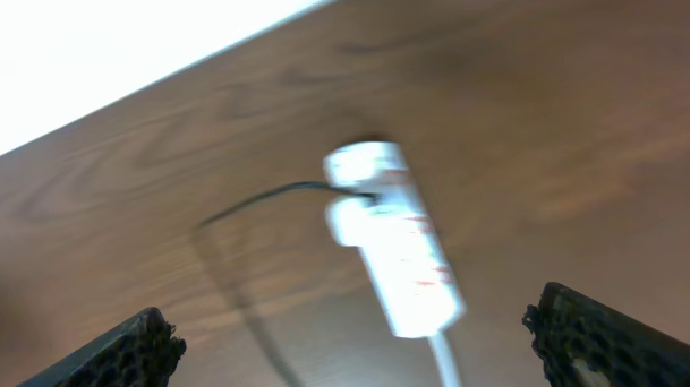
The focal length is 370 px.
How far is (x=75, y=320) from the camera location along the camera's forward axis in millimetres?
460

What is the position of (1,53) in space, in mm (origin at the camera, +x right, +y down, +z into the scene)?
(-370, -151, 386)

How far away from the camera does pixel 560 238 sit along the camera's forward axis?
38.6cm

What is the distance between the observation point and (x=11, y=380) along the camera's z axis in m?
0.460

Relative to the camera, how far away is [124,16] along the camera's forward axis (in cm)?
39.6

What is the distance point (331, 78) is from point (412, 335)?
1.041 ft

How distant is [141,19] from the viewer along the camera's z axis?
16.00 inches

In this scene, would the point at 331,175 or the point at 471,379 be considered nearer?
the point at 471,379

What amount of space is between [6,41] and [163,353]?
46.4 cm

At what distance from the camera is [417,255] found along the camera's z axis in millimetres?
381

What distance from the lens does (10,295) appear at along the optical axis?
0.483 m

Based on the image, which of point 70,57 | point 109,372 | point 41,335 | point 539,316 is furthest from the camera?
point 41,335

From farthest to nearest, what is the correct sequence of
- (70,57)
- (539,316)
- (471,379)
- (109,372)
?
(70,57), (471,379), (539,316), (109,372)

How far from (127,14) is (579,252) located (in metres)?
0.545

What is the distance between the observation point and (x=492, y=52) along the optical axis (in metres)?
0.433

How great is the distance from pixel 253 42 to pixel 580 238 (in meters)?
0.460

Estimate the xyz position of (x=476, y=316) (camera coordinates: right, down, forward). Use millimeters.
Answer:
(137, 128, 384)

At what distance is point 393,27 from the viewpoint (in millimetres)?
462

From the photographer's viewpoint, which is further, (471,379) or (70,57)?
(70,57)

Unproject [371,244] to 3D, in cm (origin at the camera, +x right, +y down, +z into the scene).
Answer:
(2.7, 5.5, 39.1)

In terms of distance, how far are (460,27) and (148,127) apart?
42.7cm

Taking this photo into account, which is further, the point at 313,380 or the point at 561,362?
the point at 313,380

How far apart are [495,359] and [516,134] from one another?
24.2cm
